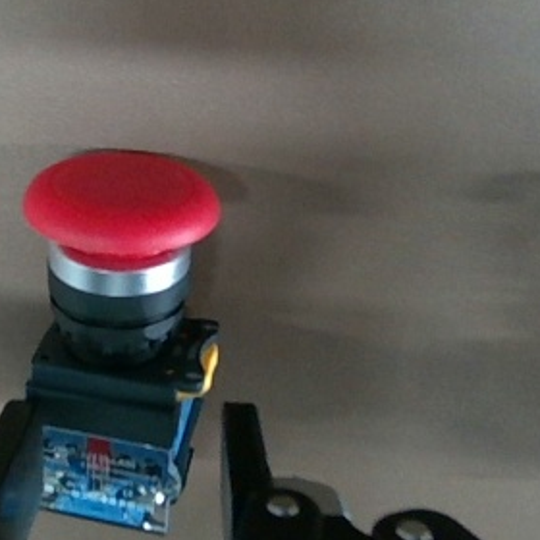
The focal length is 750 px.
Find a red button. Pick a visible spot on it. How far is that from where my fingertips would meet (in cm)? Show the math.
Where the fingertips would meet: pixel (135, 448), depth ≈ 16.4 cm
Red button: pixel (122, 211), depth ≈ 14.3 cm
Forward = object depth - fingertip depth = 14.3 - 16.4 = -2.1 cm
Right of the fingertips ≈ -0.1 cm
Down from the fingertips ≈ -5.3 cm
Straight-line distance = √(forward² + right² + down²) = √((-2.1)² + (-0.1)² + (-5.3)²) = 5.7 cm
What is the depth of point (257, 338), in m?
0.178
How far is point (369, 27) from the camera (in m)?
0.150
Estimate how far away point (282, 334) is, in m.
0.177
